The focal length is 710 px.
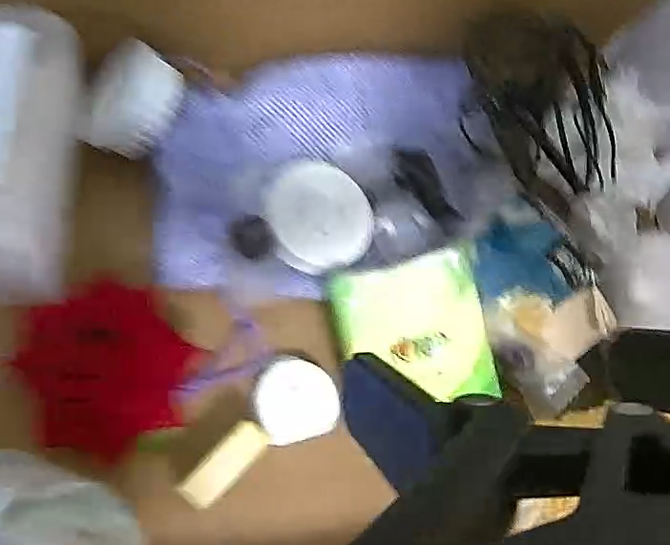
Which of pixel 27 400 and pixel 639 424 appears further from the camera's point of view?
pixel 27 400

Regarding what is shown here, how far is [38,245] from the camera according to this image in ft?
0.65

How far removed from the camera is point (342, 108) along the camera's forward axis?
27.1 cm

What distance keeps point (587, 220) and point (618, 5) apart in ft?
0.32

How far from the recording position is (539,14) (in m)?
0.28

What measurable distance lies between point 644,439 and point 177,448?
0.17m

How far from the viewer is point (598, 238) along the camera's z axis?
0.27 m

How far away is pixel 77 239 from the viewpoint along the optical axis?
0.24 meters

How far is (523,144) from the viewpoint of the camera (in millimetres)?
278

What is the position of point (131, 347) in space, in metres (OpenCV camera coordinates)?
(-0.062, 0.024, 0.214)

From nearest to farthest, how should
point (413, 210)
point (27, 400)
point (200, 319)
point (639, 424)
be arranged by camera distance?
point (639, 424)
point (27, 400)
point (200, 319)
point (413, 210)

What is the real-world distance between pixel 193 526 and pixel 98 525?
5.5 centimetres

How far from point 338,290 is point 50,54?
12.1 cm

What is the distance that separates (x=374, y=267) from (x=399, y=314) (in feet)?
0.10

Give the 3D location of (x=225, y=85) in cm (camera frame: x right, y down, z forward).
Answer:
(-4.0, -7.0, 26.0)

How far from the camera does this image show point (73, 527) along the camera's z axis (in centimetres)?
17.3

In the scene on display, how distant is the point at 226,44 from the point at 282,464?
6.10 inches

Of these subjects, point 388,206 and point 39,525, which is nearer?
point 39,525

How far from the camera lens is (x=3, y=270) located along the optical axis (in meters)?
0.20

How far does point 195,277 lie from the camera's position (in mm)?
238

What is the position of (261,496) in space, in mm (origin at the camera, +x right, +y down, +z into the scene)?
(-22, 77, 237)

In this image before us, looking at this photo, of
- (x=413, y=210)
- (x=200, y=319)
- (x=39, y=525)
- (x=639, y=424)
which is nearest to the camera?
(x=639, y=424)

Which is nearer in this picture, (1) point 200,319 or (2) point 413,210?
(1) point 200,319
